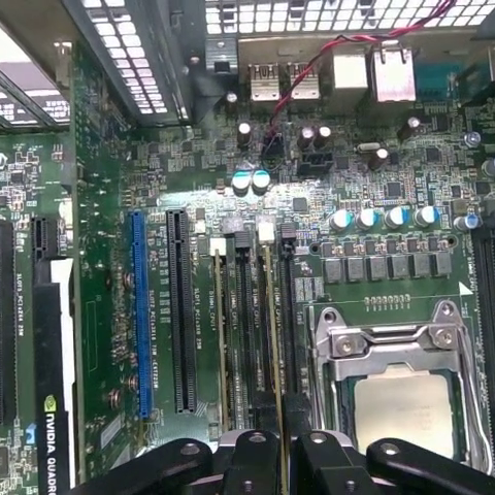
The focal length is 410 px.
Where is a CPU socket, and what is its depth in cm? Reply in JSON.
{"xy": [404, 403], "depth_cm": 18.1}
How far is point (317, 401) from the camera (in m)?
0.184
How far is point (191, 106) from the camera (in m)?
0.190
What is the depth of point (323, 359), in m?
0.186
